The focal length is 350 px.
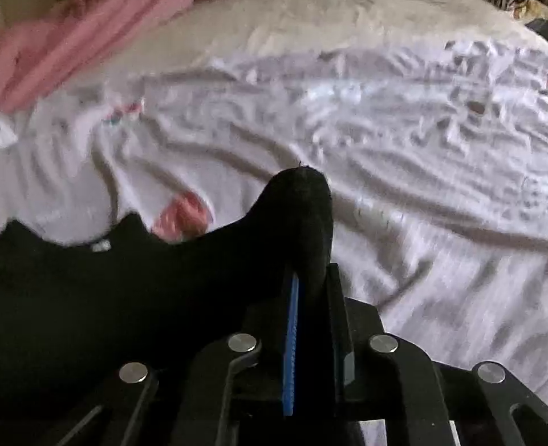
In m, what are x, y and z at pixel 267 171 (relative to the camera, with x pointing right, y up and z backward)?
(-0.006, 0.041, -0.276)

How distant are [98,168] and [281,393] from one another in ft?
1.096

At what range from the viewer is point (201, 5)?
110.1 cm

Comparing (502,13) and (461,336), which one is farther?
(502,13)

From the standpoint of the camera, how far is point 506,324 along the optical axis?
0.153 meters

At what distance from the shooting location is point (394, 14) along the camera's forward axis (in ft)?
2.230

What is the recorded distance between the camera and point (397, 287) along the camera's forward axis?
18.4cm

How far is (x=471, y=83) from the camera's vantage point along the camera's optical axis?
335mm

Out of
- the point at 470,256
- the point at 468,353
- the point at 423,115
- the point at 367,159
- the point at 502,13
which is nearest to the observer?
the point at 468,353

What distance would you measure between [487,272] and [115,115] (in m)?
0.462

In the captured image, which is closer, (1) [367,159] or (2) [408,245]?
(2) [408,245]

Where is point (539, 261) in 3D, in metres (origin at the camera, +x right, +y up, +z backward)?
(0.162, -0.029, -0.170)

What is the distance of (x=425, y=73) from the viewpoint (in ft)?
1.192

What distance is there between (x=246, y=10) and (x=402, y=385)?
1.061 meters

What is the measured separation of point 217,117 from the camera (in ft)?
1.186

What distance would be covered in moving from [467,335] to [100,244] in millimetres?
238

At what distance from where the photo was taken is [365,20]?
657mm

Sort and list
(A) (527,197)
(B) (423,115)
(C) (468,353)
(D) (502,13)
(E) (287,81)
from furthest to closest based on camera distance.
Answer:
(D) (502,13) → (E) (287,81) → (B) (423,115) → (A) (527,197) → (C) (468,353)

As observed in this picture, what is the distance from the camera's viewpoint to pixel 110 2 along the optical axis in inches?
31.43

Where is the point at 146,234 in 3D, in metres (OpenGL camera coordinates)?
(-0.085, -0.009, -0.223)

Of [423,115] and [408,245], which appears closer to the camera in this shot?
[408,245]

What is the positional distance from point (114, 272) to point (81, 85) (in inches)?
19.68

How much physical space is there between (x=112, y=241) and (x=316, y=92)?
0.858ft
